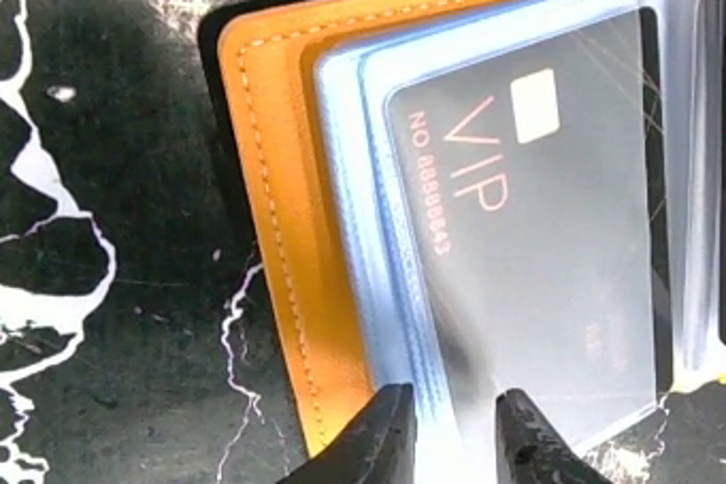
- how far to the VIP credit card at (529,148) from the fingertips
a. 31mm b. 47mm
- b
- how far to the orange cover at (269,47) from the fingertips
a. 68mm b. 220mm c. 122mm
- a
